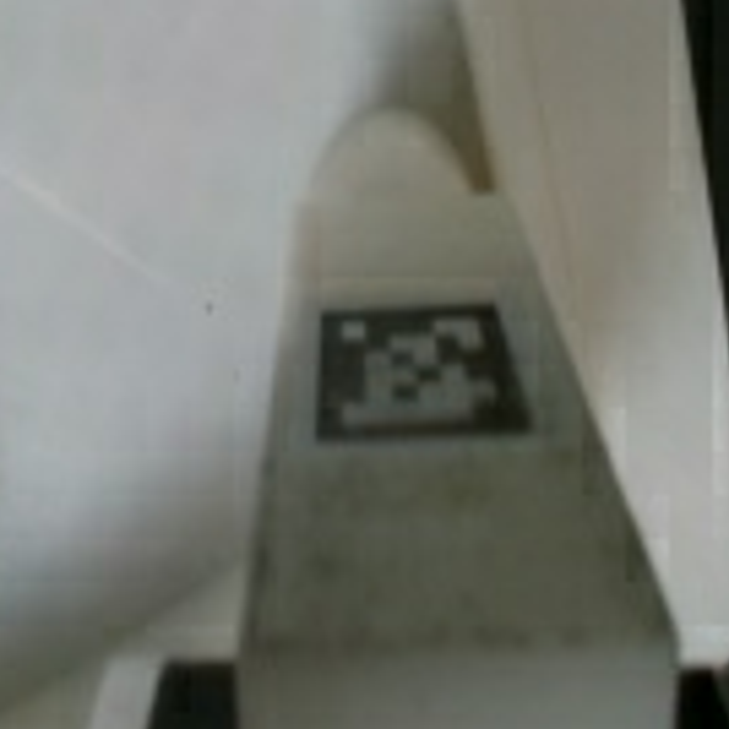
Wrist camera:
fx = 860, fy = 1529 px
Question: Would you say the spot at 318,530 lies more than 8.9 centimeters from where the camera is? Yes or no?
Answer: no

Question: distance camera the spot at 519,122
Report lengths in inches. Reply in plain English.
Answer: The camera is separated from the spot at 519,122 by 4.7 inches.

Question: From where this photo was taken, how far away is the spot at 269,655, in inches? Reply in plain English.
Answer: Measured from the camera, the spot at 269,655 is 2.3 inches away.

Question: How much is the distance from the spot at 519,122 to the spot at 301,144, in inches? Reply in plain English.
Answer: The spot at 301,144 lies at a distance from the spot at 519,122 of about 1.6 inches.

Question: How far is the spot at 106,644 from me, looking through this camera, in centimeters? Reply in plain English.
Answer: From the lens, the spot at 106,644 is about 16.0 centimeters away.

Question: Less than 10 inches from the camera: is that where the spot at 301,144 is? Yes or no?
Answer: yes

